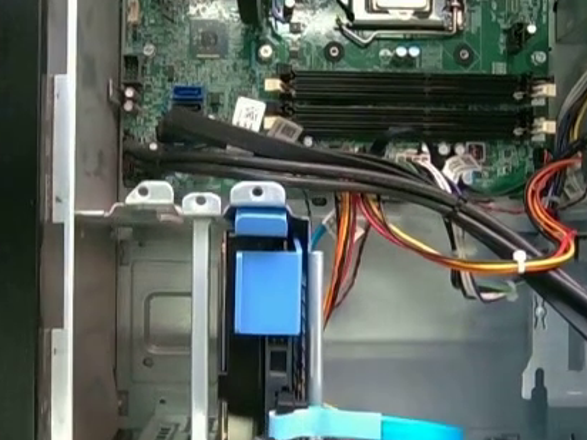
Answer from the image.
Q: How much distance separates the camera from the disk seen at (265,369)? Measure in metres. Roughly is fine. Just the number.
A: 0.18
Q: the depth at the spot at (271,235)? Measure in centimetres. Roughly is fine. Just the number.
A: 18
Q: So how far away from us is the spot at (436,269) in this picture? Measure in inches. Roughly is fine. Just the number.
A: 14
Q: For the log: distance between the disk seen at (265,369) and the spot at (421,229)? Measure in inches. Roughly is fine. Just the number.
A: 7
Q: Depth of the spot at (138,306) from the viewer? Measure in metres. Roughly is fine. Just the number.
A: 0.33
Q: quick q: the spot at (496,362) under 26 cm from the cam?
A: no
